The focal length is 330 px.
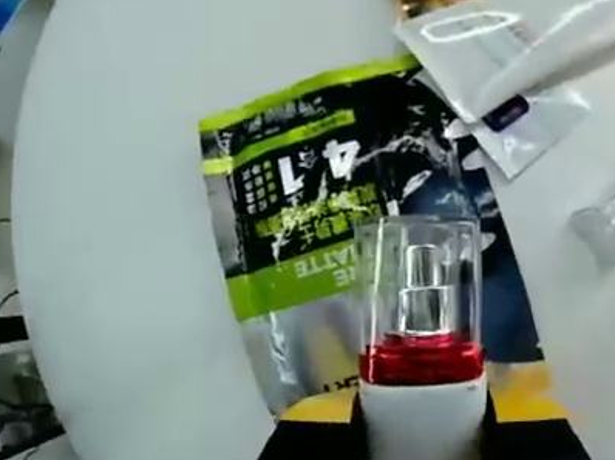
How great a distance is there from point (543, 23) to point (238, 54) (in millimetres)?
154

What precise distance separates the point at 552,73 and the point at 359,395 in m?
0.159

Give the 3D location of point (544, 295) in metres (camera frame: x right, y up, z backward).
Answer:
(0.092, -0.026, -0.102)

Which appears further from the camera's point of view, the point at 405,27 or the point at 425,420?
the point at 405,27

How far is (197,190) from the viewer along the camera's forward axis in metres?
0.155

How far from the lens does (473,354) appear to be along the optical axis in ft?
0.242

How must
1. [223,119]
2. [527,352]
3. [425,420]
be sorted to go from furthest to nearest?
[223,119], [527,352], [425,420]

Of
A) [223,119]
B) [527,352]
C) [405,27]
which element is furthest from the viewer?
[223,119]

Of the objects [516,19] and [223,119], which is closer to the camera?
[516,19]

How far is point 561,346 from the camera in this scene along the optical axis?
0.318 ft

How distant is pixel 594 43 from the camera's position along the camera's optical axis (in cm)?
9.5

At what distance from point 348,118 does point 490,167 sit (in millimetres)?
63

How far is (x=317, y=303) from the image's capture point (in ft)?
0.413

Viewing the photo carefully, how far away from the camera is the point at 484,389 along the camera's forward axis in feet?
0.239

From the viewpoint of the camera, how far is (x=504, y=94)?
11.0 cm

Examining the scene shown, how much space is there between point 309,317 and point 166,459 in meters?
0.139

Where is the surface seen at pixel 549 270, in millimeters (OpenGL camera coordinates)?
(94, -16, -103)

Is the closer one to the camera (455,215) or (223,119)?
(455,215)

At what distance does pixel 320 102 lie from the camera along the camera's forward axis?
5.45 inches

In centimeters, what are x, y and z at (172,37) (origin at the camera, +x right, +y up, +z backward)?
(-10.4, 12.8, -18.4)

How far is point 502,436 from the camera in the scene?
58 mm

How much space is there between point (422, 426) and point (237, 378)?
0.298ft

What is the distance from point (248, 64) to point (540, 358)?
197 millimetres
